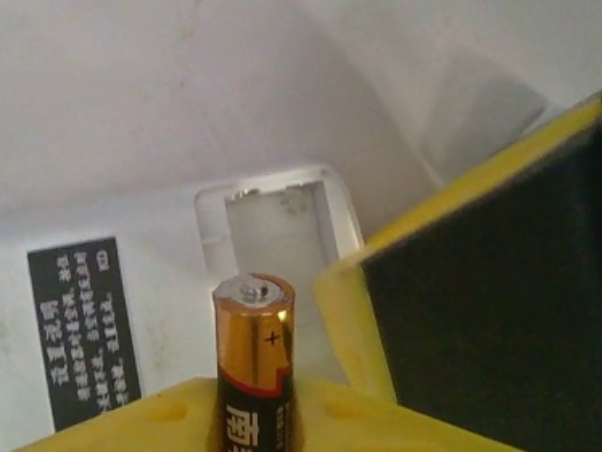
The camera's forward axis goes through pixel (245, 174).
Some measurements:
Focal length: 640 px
Prompt: With axes x right, y up, z backward, give the vector in centimeters that goes from the camera to the black printed label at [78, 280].
Response: -3.3, -2.1, -12.3

Prompt: where's the slim black-and-copper cylindrical battery relative to the fingertips? xyz in centimeters, axes x right, y up, z backward
Response: -0.1, 1.8, 1.3

